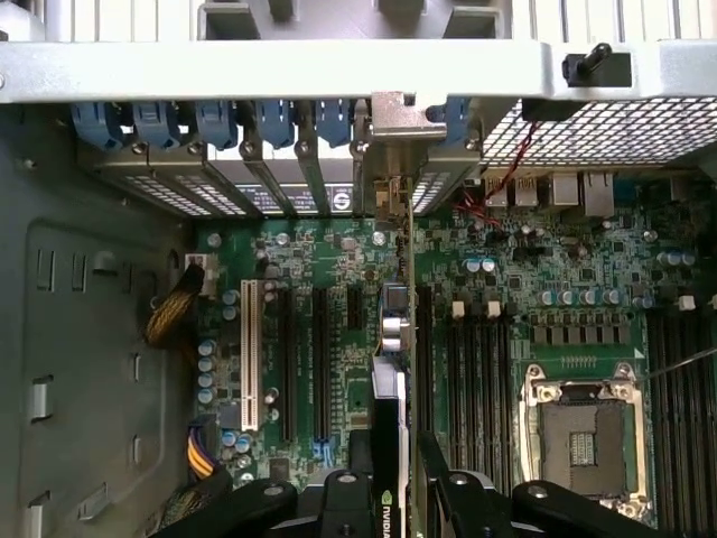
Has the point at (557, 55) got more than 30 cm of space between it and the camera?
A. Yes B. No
B
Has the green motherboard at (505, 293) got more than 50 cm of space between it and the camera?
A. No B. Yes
A
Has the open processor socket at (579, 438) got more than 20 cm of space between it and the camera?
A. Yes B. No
A
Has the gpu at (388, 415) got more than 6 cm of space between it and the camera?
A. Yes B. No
A
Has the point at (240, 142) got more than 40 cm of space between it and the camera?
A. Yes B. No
B
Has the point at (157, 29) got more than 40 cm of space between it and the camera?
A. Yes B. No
B
